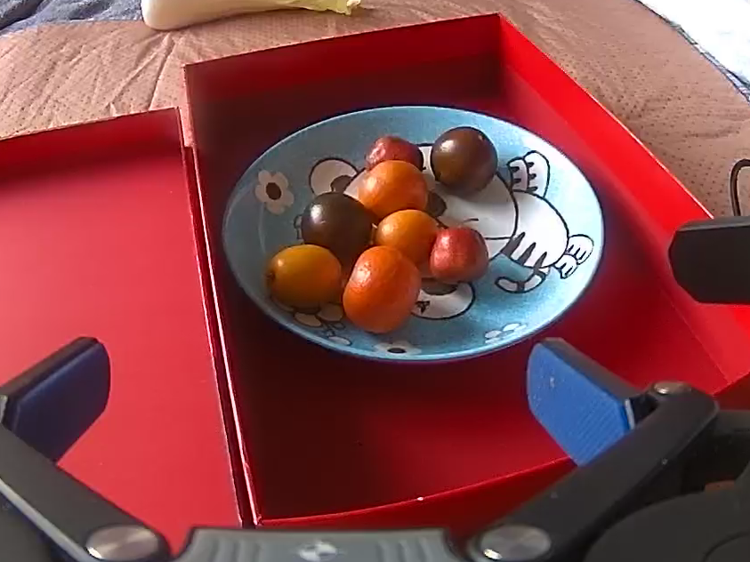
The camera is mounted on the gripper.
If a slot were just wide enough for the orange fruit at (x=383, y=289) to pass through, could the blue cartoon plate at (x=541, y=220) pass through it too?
no

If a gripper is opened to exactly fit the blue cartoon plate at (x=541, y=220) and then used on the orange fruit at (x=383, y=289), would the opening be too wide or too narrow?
too wide

